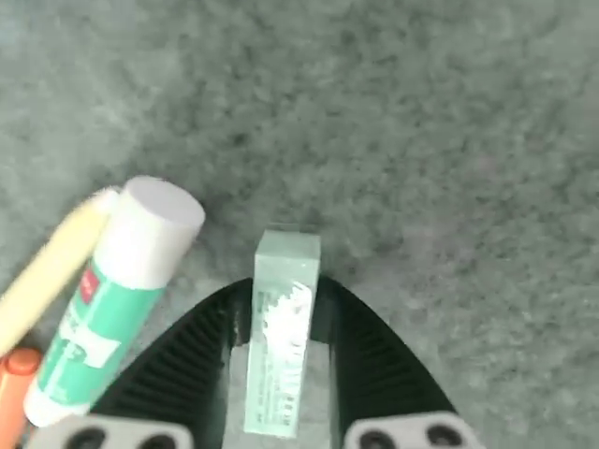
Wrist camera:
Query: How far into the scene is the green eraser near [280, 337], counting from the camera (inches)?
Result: Approx. 4.7 in
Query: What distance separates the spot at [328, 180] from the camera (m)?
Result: Approx. 0.114 m
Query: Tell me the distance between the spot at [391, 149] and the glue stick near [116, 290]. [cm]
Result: Approx. 8.2 cm
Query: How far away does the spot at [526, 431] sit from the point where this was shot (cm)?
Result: Approx. 14.3 cm
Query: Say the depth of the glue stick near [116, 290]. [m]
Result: Approx. 0.113 m
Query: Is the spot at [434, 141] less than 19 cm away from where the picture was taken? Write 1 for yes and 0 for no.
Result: 1
